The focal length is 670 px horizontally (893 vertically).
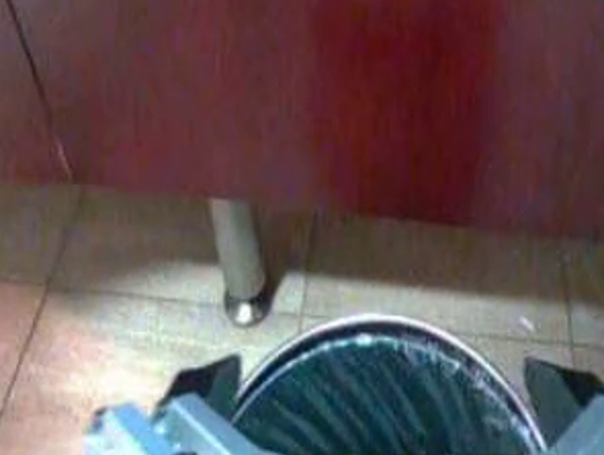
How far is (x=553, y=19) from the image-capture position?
436mm

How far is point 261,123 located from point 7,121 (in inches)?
8.86

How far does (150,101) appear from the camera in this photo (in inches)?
21.49

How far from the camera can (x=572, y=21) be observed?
1.427 feet

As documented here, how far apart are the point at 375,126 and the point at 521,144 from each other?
4.49 inches

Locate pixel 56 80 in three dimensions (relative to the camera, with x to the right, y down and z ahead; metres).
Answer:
(-0.198, -0.090, 0.549)

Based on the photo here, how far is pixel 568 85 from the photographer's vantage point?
466 mm

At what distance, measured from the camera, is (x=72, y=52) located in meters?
0.53

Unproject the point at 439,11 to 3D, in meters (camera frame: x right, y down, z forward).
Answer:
(0.095, -0.112, 0.449)

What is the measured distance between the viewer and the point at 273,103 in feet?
1.72

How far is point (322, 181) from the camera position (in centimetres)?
56.8

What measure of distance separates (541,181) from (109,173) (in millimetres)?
374

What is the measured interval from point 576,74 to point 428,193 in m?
0.14

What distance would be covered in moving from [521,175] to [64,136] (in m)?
0.39

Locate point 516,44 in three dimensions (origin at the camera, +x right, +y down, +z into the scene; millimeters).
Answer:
(152, -97, 453)

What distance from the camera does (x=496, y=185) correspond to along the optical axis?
537 millimetres

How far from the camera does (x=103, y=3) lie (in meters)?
0.49
